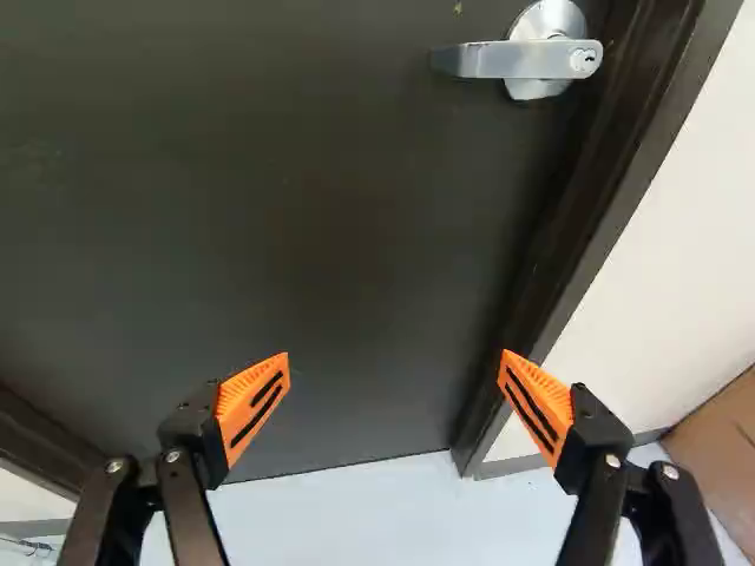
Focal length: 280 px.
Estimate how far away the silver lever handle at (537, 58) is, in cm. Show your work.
True size ≈ 14.4 cm
Edges: (431, 58), (602, 58)
Size in the image = 602 − 431 = 171 px
Depth = focal length × true size / size in the image = 280 × 14.4 / 171 = 23.6 cm
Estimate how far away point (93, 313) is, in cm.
40.0
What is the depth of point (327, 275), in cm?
41.1
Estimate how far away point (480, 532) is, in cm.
71.8
